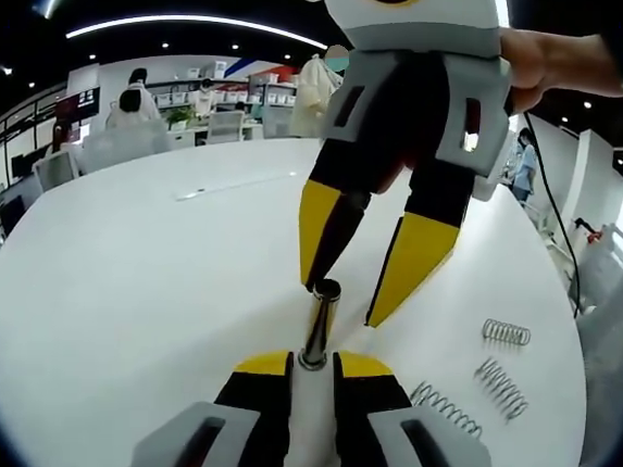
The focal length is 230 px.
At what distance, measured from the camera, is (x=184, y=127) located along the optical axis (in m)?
2.710

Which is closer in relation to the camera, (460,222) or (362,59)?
(460,222)

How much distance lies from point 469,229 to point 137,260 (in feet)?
1.528

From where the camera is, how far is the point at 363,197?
102 millimetres

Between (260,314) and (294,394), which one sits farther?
(260,314)

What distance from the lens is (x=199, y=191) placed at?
346mm

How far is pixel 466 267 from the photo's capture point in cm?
22.2

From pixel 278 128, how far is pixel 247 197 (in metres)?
2.122

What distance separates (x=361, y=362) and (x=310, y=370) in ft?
0.123

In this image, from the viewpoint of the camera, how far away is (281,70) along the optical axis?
488.2 centimetres

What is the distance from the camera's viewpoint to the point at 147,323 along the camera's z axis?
0.395ft

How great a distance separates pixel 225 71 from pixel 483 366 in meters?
6.124

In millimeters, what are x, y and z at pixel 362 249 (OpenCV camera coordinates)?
(53, 16, 235)

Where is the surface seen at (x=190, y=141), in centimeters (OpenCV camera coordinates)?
(-143.6, -111.1, 231.8)

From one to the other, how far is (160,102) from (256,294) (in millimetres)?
5548

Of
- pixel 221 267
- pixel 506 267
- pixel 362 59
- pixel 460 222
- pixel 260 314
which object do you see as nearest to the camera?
pixel 460 222

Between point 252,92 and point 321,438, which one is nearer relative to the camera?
point 321,438

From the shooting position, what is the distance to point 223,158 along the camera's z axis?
0.607 meters

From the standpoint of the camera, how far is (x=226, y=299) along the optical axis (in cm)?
15.4

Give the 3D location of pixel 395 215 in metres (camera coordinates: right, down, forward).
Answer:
(0.127, -0.028, 0.332)

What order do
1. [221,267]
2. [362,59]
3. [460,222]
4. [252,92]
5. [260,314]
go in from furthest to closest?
[252,92] > [221,267] > [260,314] > [362,59] > [460,222]

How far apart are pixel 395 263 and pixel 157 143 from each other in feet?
3.763

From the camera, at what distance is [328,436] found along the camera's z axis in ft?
0.254
